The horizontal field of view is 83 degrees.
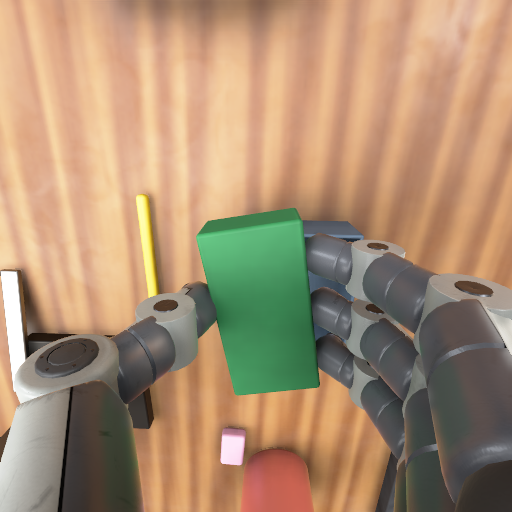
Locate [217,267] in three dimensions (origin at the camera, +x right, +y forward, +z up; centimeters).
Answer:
(-1.8, 13.8, -0.6)

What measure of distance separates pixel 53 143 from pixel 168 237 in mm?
120

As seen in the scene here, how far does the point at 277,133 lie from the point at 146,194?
12.4cm

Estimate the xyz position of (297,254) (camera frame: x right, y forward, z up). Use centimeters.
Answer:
(1.9, 13.4, 0.1)

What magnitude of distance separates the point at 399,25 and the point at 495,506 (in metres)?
0.27

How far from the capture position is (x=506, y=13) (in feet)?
0.66

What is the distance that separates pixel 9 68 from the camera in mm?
221

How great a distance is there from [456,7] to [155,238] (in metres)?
0.29

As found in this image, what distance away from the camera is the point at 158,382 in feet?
1.07

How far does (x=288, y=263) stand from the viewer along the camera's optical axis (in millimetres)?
136

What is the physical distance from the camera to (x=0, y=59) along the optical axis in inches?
8.63

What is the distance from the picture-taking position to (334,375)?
152mm

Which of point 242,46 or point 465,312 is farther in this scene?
point 242,46

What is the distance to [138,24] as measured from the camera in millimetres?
209

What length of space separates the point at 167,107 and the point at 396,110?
180 mm

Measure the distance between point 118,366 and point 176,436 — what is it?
324 millimetres

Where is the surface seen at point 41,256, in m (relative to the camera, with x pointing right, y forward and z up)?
(-0.207, 0.276, 0.000)

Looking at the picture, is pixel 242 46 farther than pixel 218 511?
No

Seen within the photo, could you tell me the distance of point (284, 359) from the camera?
6.16 inches

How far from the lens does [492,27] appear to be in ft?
0.67

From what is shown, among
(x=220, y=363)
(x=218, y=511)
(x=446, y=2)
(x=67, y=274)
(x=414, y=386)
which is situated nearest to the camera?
(x=414, y=386)

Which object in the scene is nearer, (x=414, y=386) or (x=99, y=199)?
(x=414, y=386)

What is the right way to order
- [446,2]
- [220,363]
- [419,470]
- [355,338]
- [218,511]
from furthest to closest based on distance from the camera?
[218,511]
[220,363]
[446,2]
[355,338]
[419,470]
